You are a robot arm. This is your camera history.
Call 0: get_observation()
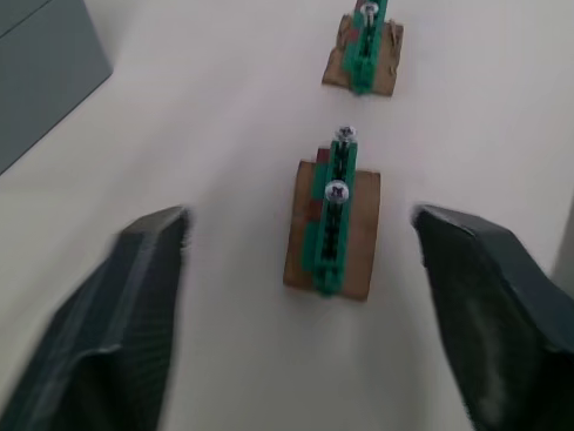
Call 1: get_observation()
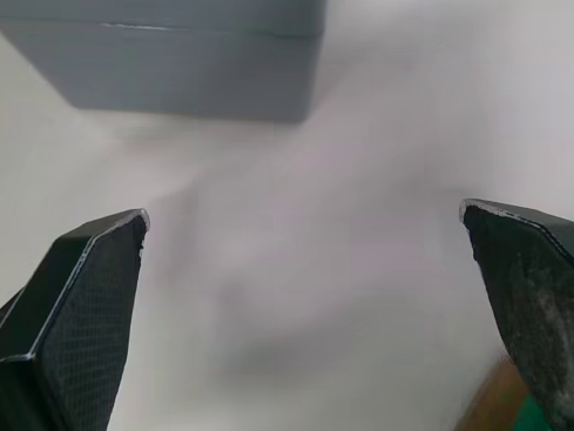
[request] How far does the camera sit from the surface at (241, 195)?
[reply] 0.122 metres
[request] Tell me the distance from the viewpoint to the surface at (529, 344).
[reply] 0.079 metres
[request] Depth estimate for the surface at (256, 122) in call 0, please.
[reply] 0.163 metres
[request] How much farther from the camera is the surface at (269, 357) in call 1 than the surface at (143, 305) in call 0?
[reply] 0.041 metres
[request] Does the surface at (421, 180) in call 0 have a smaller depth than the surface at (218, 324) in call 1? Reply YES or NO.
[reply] NO
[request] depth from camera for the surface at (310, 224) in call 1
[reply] 0.120 metres
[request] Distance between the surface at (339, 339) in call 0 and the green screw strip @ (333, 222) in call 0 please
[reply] 0.031 metres
